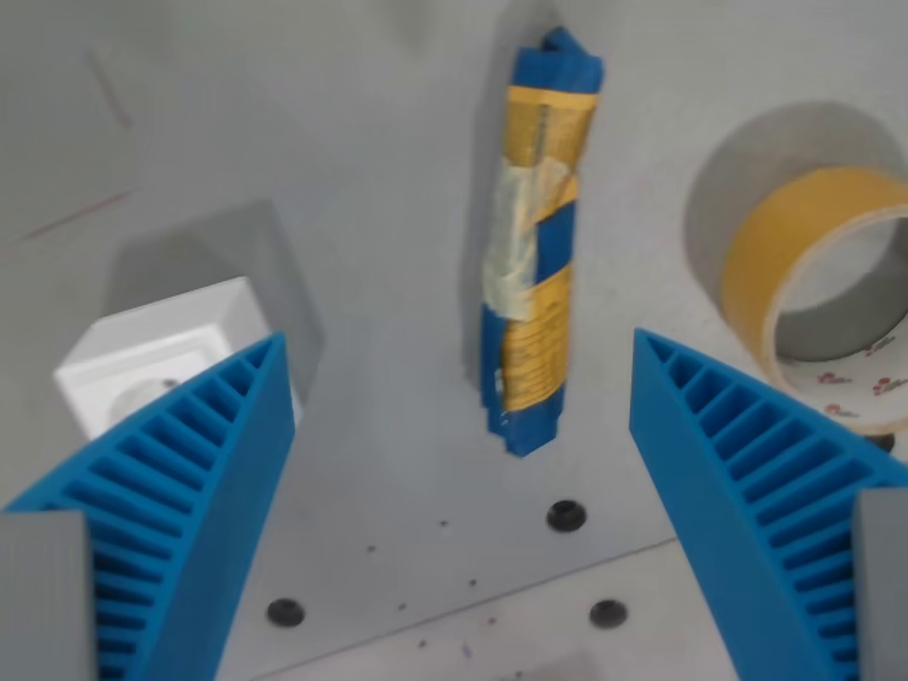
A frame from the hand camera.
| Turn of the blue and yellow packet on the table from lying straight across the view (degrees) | 89° |
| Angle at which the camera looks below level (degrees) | 66° |
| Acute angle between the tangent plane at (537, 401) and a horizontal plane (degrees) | 37° |
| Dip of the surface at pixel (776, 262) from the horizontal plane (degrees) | 90° |
